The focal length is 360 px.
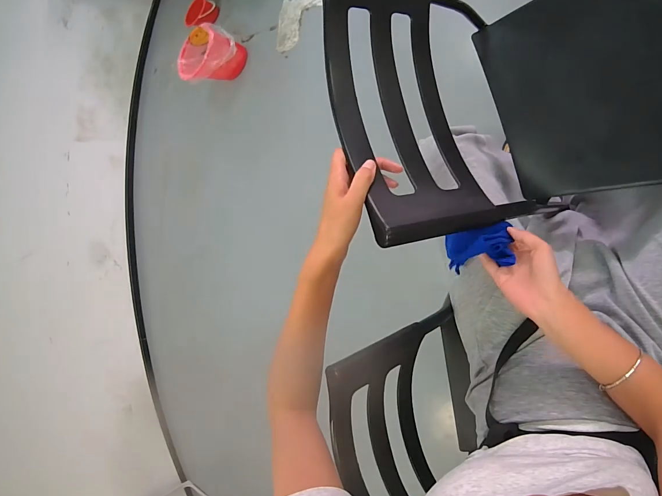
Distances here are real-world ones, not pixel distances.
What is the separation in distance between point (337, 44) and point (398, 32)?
0.100 m

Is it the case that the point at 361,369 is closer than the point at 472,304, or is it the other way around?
the point at 361,369

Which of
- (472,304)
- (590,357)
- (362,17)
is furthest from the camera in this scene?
(472,304)

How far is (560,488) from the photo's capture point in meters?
0.187

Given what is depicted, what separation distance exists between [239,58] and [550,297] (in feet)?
5.134

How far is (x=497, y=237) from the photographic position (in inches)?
15.55

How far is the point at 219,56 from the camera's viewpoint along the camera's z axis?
4.266 ft

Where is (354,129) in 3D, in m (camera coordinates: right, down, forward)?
(0.025, -0.141, 0.408)

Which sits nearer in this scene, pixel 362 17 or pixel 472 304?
pixel 362 17

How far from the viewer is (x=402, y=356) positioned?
0.493m

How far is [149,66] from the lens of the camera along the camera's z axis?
1.960 meters

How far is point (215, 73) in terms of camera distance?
150.3cm

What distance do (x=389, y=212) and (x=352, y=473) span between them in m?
0.372

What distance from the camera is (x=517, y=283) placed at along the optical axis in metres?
0.373

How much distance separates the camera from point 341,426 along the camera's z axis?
0.429 m

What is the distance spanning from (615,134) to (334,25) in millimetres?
444

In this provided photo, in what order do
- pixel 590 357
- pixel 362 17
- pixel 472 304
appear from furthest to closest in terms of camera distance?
pixel 472 304 → pixel 362 17 → pixel 590 357

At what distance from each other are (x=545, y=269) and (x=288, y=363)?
31.6 cm

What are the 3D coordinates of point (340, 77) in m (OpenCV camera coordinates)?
(0.005, -0.213, 0.409)

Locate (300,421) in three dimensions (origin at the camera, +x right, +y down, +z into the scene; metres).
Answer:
(-0.041, 0.198, 0.374)

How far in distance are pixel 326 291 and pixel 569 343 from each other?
279mm

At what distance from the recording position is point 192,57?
4.469ft

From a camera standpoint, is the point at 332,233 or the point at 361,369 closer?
the point at 332,233
